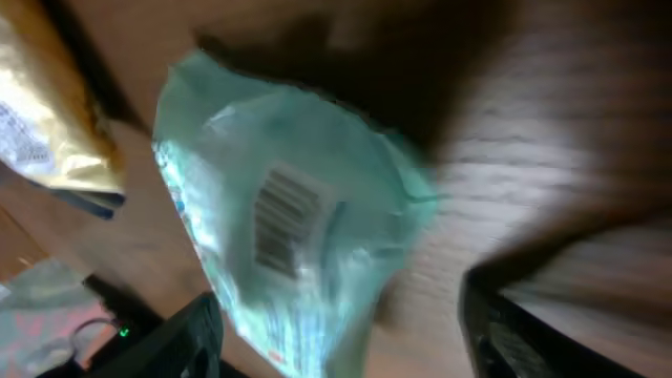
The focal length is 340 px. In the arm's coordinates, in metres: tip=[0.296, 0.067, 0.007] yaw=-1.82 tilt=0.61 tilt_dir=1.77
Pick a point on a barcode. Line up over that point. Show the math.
Barcode: at (280, 218)
Where the gripper would land: (332, 312)
Gap right in the picture ~ -0.008 m
Gap up in the picture ~ 0.038 m
Picture right, in the arm's axes = (cos(yaw), sin(yaw)) = (cos(-1.82), sin(-1.82)) = (-0.247, -0.969)
Picture up, in the arm's axes = (-sin(yaw), cos(yaw)) = (0.969, -0.247)
Move = gap right * picture right + gap up * picture up = -0.008 * (-0.247, -0.969) + 0.038 * (0.969, -0.247) = (0.039, -0.002) m
Goal = tip + move = (0.296, 0.067) + (0.039, -0.002) = (0.335, 0.065) m
Distance to move = sqrt(0.039**2 + (-0.002)**2) = 0.039 m
Already lined up (within 0.02 m)? 0.039 >= 0.02, so no
